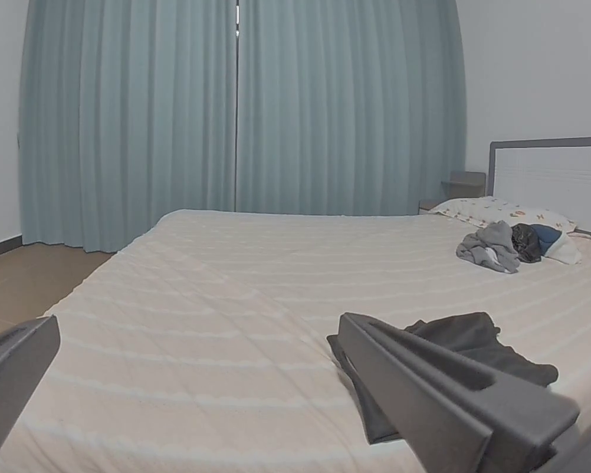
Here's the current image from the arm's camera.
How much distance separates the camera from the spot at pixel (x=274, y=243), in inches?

The spot at pixel (x=274, y=243) sits about 44.1 inches away.

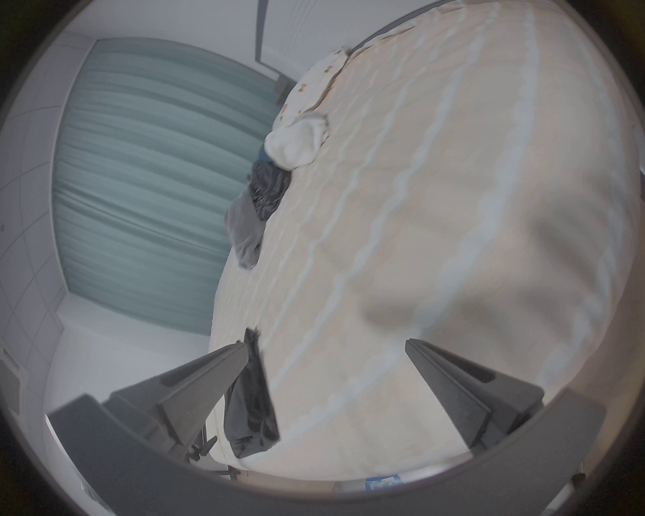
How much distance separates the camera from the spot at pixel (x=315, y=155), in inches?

The spot at pixel (x=315, y=155) sits about 13.4 inches away.

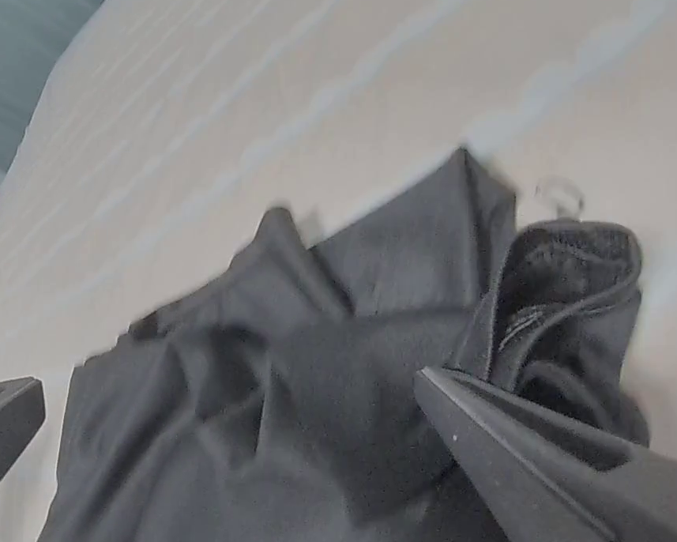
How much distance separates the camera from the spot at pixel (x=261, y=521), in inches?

The spot at pixel (x=261, y=521) sits about 5.2 inches away.

